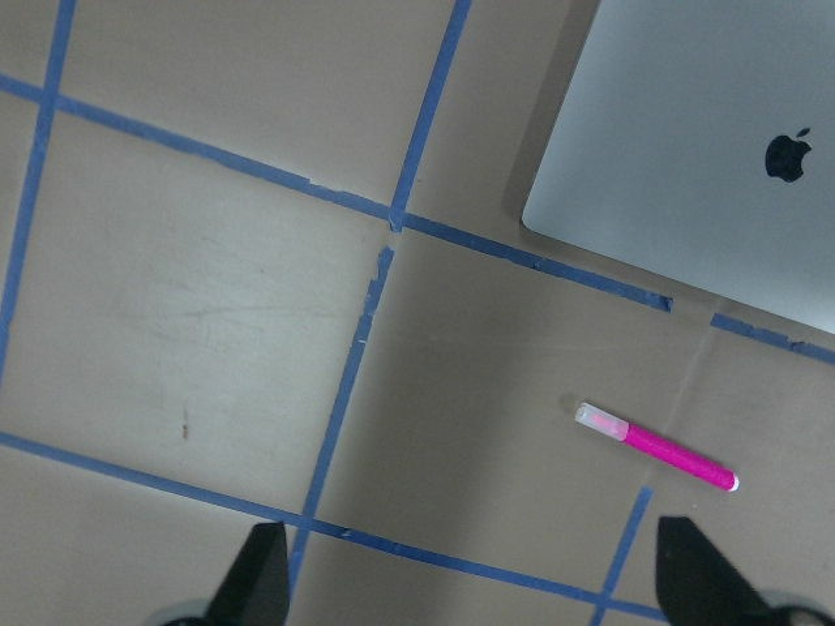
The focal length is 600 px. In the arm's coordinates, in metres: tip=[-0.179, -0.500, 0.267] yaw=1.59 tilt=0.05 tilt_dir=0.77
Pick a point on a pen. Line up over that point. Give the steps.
Pen: at (656, 445)
Spot straight below the gripper: (427, 338)
Error right in the image ≈ 0.167 m
Error up in the image ≈ -0.084 m
Image right, in the arm's axes = (cos(yaw), sin(yaw)) = (cos(1.59), sin(1.59)) = (-0.019, 1.000)
Image up, in the arm's axes = (-sin(yaw), cos(yaw)) = (-1.000, -0.019)
Move = error right * image right + error up * image up = 0.167 * (-0.019, 1.000) + (-0.084) * (-1.000, -0.019) = (0.081, 0.169) m
Target = tip + move = (-0.179, -0.500) + (0.081, 0.169) = (-0.098, -0.331) m
Length of the move = sqrt(0.081^2 + 0.169^2) = 0.187 m
Already lined up (within 0.02 m)? 0.187 >= 0.02, so no
